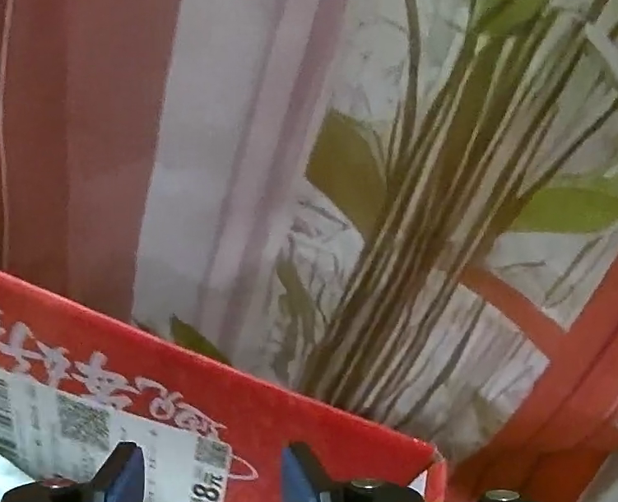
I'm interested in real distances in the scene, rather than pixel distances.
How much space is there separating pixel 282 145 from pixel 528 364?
208 millimetres

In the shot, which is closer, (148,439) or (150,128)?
(148,439)

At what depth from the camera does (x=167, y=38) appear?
335mm

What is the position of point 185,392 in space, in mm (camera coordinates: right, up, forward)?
(-45, -52, 220)

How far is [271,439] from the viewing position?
0.222 meters

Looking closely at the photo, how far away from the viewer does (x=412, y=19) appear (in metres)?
0.307

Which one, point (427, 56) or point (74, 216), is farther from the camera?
point (74, 216)

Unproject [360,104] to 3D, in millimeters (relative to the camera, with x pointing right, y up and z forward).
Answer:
(30, 83, 341)

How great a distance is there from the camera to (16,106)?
0.368 m

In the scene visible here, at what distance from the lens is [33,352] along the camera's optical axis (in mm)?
227

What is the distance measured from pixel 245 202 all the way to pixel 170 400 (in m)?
0.188

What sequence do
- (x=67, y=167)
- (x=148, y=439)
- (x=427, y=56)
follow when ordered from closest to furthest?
1. (x=148, y=439)
2. (x=427, y=56)
3. (x=67, y=167)

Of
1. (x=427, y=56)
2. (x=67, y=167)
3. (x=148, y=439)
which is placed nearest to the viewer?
(x=148, y=439)

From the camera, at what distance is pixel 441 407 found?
418mm

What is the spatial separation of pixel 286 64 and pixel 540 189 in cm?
15.8

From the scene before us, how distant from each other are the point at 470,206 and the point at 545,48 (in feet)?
0.339

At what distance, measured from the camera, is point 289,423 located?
0.217 metres

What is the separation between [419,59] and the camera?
31.8 centimetres

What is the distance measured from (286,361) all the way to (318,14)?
24.9 centimetres

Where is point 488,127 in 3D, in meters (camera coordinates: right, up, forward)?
(0.100, 0.069, 0.325)

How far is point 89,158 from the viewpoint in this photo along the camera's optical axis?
0.384 m

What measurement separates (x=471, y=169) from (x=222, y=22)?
0.528 ft

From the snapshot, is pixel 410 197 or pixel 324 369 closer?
pixel 410 197
